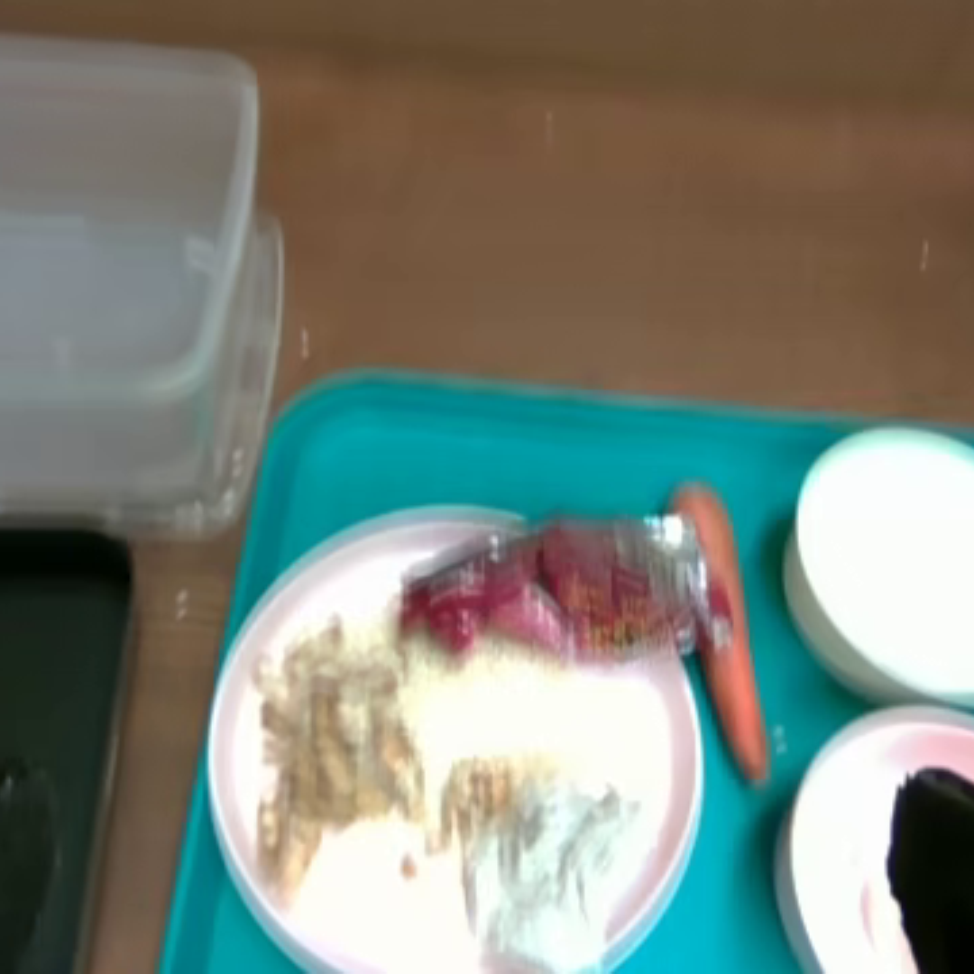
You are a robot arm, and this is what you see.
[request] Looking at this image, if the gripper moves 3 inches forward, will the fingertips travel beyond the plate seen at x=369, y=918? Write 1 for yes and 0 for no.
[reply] 0
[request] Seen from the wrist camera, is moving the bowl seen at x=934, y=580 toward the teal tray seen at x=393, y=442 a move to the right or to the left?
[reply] Left
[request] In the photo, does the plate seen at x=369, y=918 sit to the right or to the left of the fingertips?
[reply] Left
